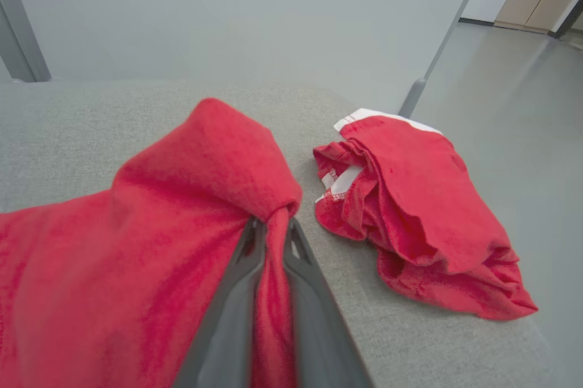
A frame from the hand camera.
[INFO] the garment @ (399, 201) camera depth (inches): 7.4
